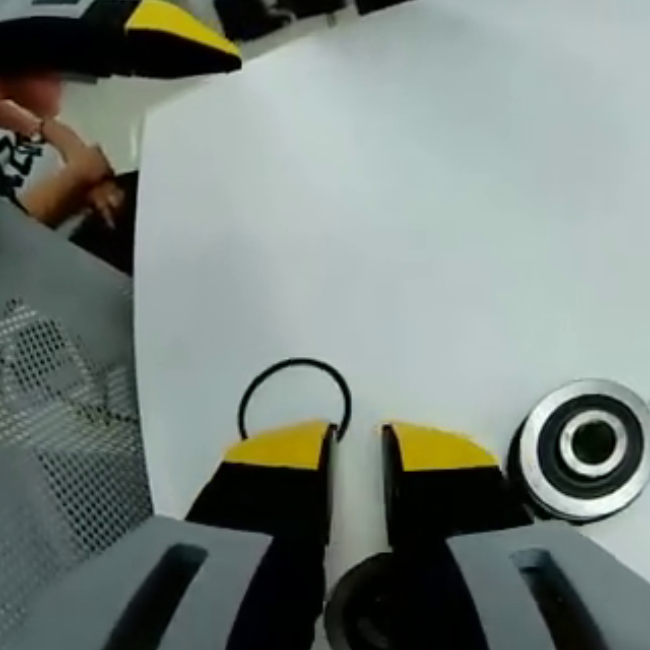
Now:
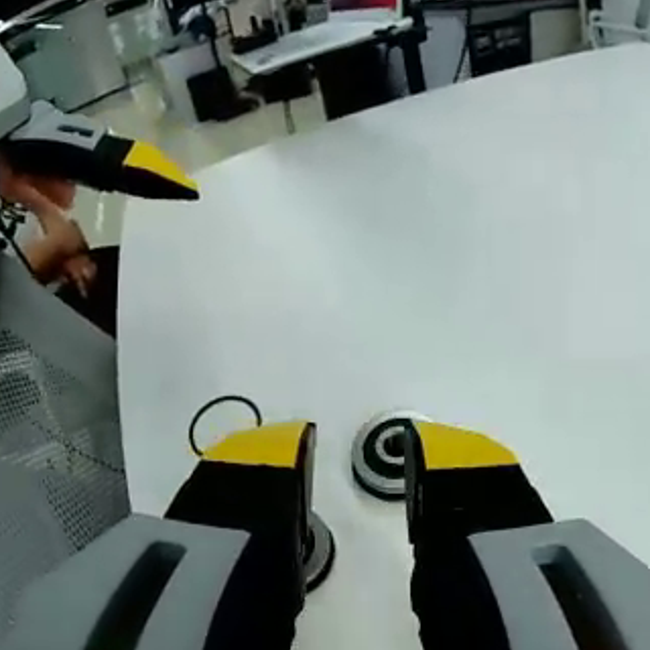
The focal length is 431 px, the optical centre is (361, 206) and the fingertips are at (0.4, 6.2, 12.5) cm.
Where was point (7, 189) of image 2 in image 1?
out of view
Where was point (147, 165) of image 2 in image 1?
[158, 24]
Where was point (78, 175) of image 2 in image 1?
[64, 64]
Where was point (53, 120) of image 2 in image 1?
out of view
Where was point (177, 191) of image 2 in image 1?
[207, 59]
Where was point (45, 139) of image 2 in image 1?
[15, 18]
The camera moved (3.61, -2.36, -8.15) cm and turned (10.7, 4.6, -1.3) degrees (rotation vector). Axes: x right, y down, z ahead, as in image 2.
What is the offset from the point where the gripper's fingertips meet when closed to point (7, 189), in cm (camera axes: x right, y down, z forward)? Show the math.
Same point in image 1: out of view, so can't triangulate
Estimated depth ≈ 21.2 cm
Right of the camera ≈ -23.2 cm
Down from the camera ≈ -1.1 cm
Offset = (right, down, depth) - fingertips = (-23.2, -1.1, 21.2) - (0.4, 6.2, 12.5) = (-23.6, -7.3, 8.7) cm
Between the fingers? no
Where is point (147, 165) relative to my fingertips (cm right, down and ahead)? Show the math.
Same point in image 1: (158, 24)
Lens distortion: too large to triangulate
Estimated depth ≈ 21.5 cm
Right of the camera ≈ -11.8 cm
Down from the camera ≈ -2.2 cm
Offset = (right, down, depth) - fingertips = (-11.8, -2.2, 21.5) - (0.4, 6.2, 12.5) = (-12.2, -8.4, 9.0) cm
Between the fingers? no
